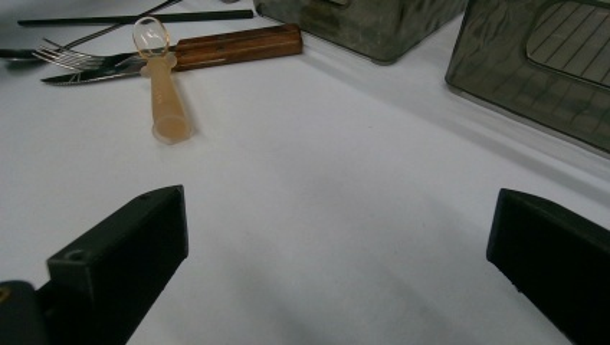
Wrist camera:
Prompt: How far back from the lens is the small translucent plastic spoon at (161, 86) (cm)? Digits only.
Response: 20.0

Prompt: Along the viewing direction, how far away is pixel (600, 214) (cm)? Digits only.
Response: 13.3

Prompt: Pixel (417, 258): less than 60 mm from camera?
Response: No.

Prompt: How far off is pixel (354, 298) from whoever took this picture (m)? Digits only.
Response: 0.122

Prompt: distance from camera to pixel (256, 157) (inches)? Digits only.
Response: 6.9

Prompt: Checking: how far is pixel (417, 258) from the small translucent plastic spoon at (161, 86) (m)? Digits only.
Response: 0.180

